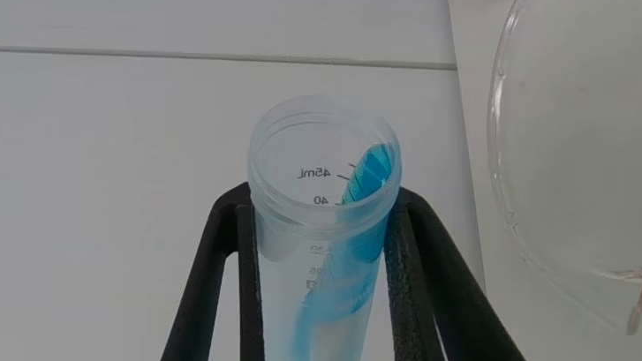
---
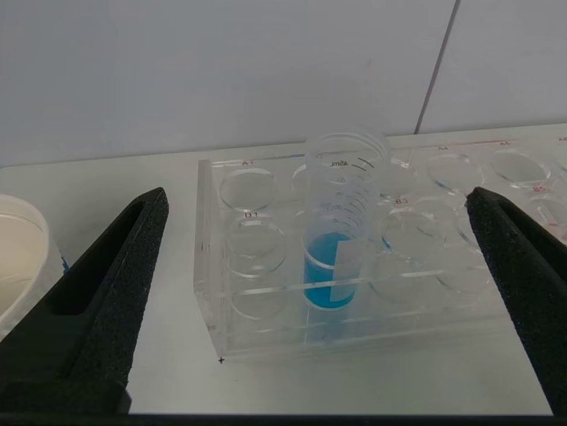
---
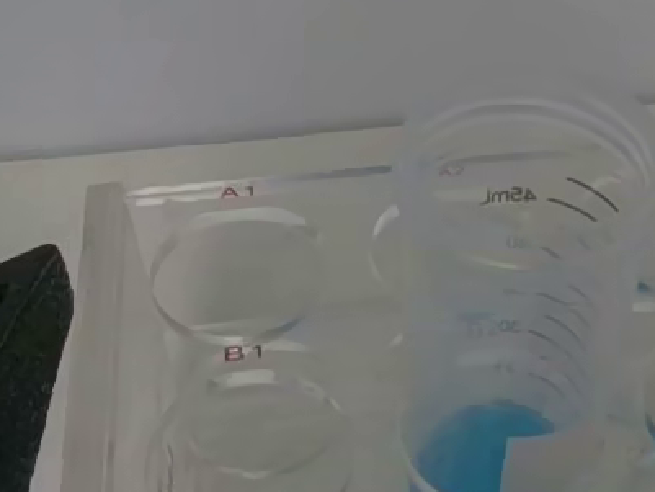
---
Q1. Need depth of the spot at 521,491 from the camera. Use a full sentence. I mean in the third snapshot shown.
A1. The photo places the spot at 521,491 at a depth of 0.145 m.

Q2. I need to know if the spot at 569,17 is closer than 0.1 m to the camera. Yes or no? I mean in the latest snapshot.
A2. no

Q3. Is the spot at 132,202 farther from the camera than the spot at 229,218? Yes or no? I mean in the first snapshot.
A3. yes

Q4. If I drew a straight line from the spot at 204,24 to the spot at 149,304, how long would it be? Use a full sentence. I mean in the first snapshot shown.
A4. The real-world distance between the spot at 204,24 and the spot at 149,304 is approximately 0.212 m.

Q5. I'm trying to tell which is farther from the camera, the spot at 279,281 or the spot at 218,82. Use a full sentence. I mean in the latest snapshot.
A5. Between the spot at 279,281 and the spot at 218,82, the more distant from the lens is the spot at 218,82.

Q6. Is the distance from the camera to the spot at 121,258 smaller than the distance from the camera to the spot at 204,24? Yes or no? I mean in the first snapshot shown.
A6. yes

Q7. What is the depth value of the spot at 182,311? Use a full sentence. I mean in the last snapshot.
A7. The distance from the camera to the spot at 182,311 comes out to 0.180 m.

